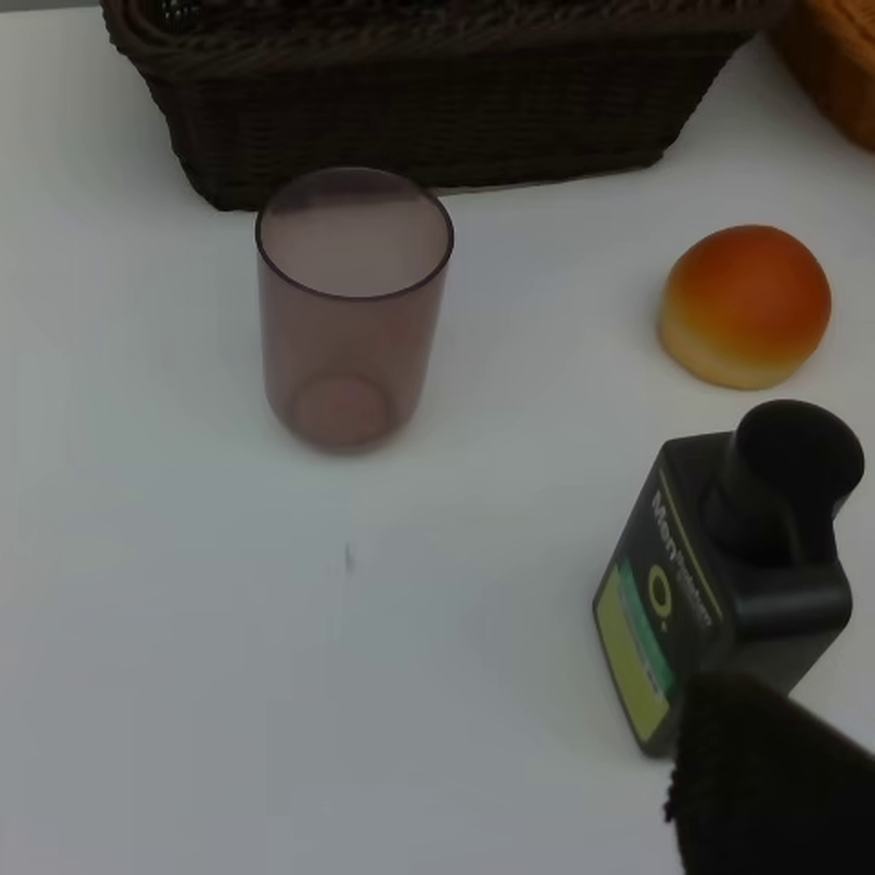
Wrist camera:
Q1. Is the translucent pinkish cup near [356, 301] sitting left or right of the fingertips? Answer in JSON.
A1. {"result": "right"}

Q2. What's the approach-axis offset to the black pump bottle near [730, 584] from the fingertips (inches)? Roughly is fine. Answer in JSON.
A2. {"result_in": 6}

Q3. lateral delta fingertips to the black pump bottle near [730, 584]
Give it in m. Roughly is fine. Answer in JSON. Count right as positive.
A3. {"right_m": 0.11}

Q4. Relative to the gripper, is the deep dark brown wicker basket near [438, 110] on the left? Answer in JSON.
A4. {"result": false}

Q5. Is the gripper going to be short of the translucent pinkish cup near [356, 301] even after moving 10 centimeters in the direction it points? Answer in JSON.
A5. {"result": true}

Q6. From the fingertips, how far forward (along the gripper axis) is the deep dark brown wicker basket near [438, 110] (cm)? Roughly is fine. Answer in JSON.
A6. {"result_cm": 39}

